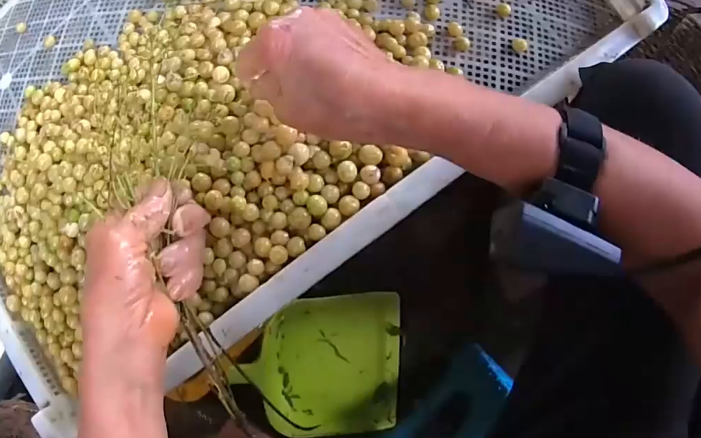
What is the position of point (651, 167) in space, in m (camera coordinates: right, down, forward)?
(0.164, -0.032, 0.191)

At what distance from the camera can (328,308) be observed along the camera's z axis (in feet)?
2.231

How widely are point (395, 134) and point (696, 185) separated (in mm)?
179

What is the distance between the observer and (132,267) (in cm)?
22.3

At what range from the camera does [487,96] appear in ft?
0.713

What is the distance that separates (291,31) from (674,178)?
0.740ft

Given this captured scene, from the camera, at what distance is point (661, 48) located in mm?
613

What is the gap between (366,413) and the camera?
0.657 m

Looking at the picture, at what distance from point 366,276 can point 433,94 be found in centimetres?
48.0

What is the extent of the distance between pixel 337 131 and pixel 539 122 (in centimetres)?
10.8

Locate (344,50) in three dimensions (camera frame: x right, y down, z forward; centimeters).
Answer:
(-0.2, -9.3, 22.5)

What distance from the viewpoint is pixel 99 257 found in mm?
219

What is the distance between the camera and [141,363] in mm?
223

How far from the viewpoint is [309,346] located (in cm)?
68.0

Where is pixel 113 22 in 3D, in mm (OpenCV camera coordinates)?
(-267, -237, 406)

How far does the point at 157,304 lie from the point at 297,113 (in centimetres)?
14.0

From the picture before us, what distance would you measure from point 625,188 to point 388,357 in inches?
21.38

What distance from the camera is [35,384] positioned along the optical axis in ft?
1.070
